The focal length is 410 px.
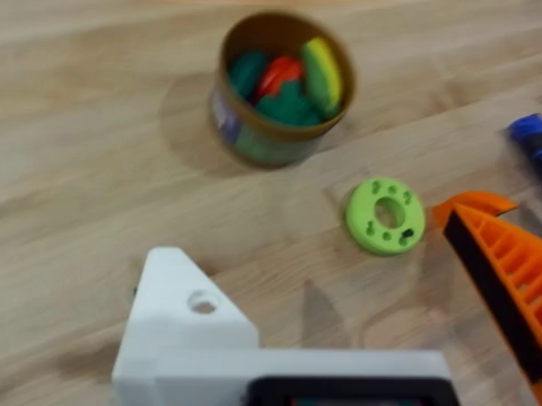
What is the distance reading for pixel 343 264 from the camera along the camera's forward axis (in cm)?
44.6

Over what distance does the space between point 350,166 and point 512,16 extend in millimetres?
466

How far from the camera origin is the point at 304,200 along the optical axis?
18.44 inches

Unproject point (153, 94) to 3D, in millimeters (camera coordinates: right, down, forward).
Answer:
(-139, -128, 480)

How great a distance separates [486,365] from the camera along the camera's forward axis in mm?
437

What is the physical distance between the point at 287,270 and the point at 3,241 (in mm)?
272

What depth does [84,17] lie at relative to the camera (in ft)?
1.65

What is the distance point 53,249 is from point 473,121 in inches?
21.79

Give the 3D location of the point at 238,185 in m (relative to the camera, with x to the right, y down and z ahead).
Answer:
(-0.036, -0.019, 0.456)

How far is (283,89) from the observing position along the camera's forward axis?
0.43 metres

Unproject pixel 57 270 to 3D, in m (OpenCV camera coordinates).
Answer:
(-0.198, 0.062, 0.372)

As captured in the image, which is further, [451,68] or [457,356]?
[451,68]

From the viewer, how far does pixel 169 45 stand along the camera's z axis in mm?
518

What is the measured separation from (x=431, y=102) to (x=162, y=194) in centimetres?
39.5

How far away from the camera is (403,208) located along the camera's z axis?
1.530 ft

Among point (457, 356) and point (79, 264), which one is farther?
point (457, 356)

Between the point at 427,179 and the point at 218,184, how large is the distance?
264mm

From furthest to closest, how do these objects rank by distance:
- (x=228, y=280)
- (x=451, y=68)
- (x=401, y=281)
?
(x=451, y=68)
(x=401, y=281)
(x=228, y=280)

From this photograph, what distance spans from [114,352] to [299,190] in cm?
25.3

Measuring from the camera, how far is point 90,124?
1.457ft

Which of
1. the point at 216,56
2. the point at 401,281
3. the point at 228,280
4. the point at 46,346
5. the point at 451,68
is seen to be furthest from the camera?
the point at 451,68

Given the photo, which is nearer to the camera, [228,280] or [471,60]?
[228,280]

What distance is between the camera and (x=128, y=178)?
42.8 cm
